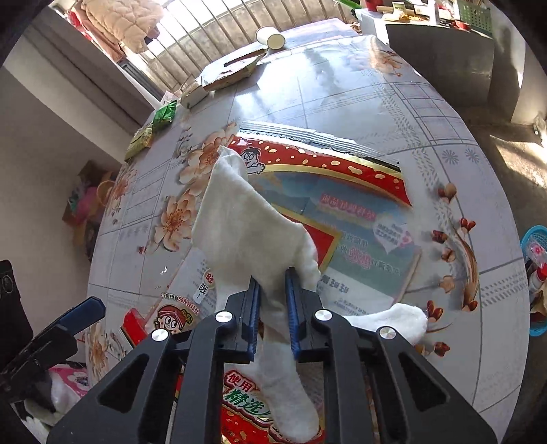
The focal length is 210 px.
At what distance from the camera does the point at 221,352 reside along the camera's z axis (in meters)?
0.064

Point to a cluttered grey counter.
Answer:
(444,51)

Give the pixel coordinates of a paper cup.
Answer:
[271,37]

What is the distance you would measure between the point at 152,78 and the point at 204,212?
2524mm

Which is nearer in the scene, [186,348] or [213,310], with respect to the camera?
[186,348]

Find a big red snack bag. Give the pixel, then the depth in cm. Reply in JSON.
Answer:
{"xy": [359, 239], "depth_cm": 12.3}

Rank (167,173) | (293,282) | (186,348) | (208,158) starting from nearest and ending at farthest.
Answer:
(186,348) → (293,282) → (208,158) → (167,173)

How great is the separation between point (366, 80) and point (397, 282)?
213 mm

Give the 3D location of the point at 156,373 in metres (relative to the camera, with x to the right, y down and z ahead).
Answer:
(-0.036, 0.046, 0.046)

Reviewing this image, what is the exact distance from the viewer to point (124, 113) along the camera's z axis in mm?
879

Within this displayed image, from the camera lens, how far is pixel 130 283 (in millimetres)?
211

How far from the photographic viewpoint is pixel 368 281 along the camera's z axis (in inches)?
4.40

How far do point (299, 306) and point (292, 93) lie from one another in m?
0.235

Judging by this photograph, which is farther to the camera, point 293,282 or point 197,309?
point 197,309

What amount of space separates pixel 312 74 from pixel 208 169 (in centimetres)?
18.4

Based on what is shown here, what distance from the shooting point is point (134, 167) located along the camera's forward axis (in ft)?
1.146

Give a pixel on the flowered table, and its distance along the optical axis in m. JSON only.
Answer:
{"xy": [342, 95], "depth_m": 0.181}

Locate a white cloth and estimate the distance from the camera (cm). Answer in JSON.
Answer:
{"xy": [246, 235], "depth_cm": 11.7}

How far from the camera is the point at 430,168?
11.5 centimetres

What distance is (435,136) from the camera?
0.396 feet

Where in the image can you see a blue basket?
(533,239)

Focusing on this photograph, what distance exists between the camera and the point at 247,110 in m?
0.240

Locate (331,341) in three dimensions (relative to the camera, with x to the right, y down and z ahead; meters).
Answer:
(0.021, 0.040, 0.062)
